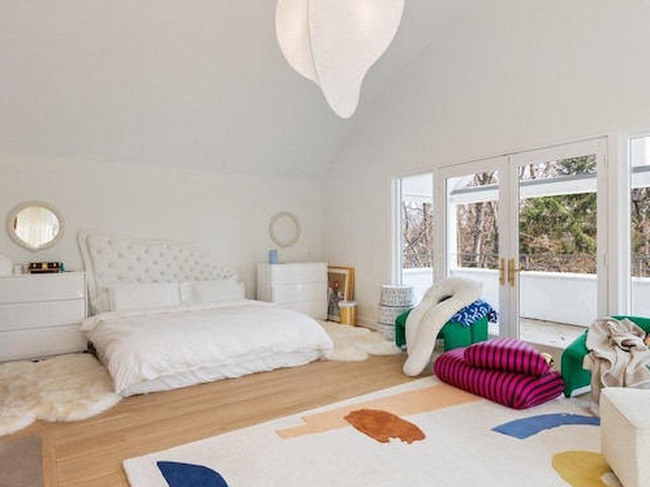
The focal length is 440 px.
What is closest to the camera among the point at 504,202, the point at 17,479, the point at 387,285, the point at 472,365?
the point at 17,479

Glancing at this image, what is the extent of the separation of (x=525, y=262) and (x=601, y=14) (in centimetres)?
216

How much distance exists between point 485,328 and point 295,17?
340 cm

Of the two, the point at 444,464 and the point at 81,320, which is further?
the point at 81,320

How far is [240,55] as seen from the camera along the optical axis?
4.47 m

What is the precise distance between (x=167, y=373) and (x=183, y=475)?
1294 mm

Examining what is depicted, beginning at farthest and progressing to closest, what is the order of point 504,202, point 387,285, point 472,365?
point 387,285
point 504,202
point 472,365

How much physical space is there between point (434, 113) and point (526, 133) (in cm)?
115

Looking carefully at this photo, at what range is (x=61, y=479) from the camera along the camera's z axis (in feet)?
7.37

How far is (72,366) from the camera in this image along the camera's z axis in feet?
13.4

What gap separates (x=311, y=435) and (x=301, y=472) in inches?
15.8

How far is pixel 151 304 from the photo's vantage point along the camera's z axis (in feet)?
15.8

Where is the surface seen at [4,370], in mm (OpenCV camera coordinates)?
(-2867, 1130, 3970)

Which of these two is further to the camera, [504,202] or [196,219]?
[196,219]

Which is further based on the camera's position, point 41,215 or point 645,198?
point 41,215

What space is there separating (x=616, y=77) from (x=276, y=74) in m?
3.27

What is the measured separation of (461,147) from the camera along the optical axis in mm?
4584

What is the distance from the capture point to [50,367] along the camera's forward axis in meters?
4.05

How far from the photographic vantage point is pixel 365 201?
5906mm

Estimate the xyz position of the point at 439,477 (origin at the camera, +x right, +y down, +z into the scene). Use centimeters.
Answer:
(56, 114, 219)

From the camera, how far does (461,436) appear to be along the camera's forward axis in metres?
2.62

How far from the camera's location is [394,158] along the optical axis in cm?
539

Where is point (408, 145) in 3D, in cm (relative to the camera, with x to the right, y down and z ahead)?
(100, -118, 519)
